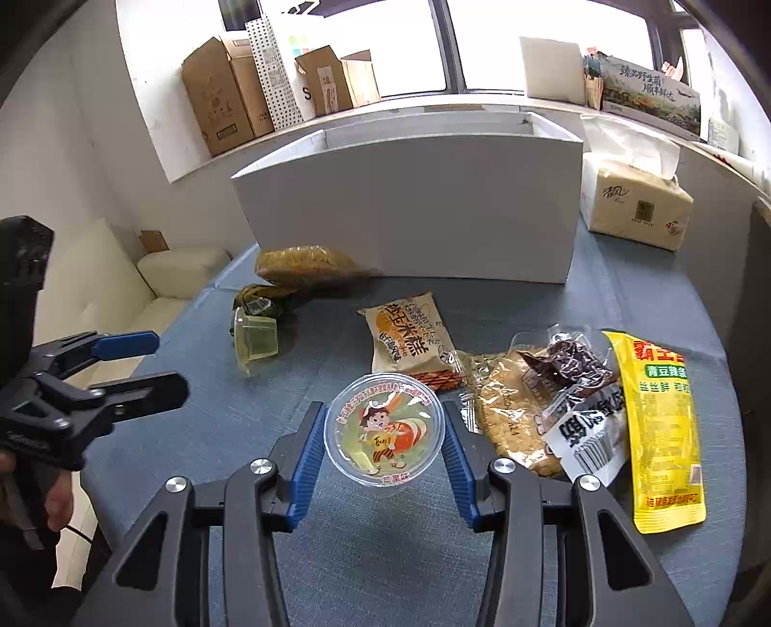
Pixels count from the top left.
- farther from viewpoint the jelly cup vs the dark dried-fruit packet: the dark dried-fruit packet
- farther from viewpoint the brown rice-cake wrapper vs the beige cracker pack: the brown rice-cake wrapper
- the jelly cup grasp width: 4.6cm
